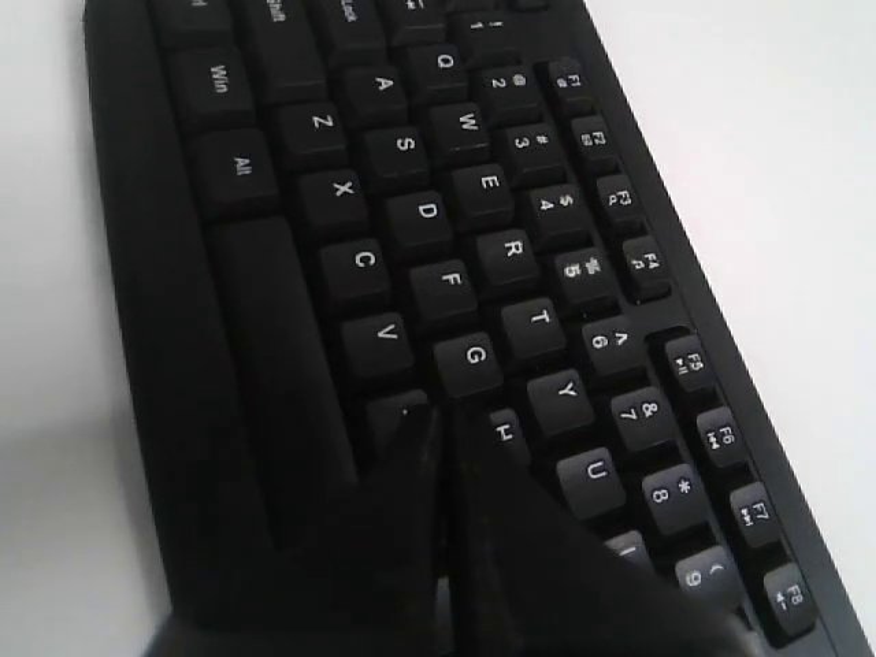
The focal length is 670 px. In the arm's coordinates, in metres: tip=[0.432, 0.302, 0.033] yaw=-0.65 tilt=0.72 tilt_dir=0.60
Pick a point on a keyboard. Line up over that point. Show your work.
Keyboard: pixel (381, 205)
Where the gripper would land: (409, 496)
Error right in the picture ≈ -0.009 m
Error up in the picture ≈ 0.068 m
Picture right, in the arm's axes = (cos(yaw), sin(yaw)) = (cos(-0.65), sin(-0.65)) = (0.796, -0.605)
Picture up, in the arm's axes = (-sin(yaw), cos(yaw)) = (0.605, 0.796)
Move = error right · picture right + error up · picture up = -0.009 · (0.796, -0.605) + 0.068 · (0.605, 0.796) = (0.034, 0.060) m
New position = tip + move = (0.432, 0.302) + (0.034, 0.060) = (0.466, 0.362) m
Length of the move = √(0.034² + 0.060²) = 0.069 m
Lined up before moving (within 0.02 m)? 0.069 ≥ 0.02, so no
